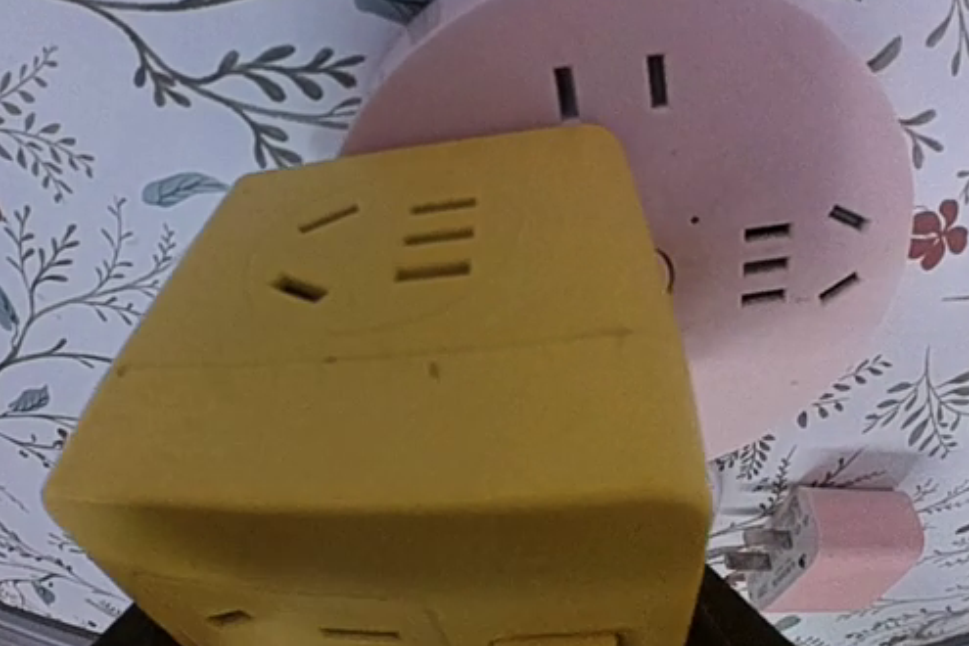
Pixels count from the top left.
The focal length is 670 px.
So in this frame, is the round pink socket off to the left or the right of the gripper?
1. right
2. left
1. right
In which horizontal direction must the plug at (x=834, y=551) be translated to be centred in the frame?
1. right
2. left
2. left
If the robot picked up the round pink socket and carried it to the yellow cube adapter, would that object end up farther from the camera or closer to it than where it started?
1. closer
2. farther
1. closer
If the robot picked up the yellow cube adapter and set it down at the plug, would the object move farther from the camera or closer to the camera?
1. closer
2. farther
2. farther
